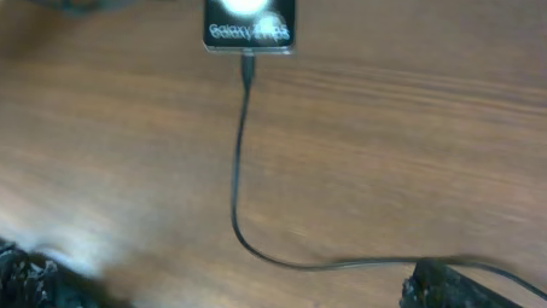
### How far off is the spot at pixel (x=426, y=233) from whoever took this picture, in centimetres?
Depth: 39.4 centimetres.

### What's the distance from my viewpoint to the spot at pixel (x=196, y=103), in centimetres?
Somewhere near 54.2 centimetres.

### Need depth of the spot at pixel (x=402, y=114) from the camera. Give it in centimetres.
Looks like 44.2 centimetres.

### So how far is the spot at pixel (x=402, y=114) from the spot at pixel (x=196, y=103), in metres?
It's about 0.268 metres.

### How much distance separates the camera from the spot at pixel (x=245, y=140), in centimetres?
Its depth is about 49.4 centimetres.

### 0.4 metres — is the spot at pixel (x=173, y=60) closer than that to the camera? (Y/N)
N

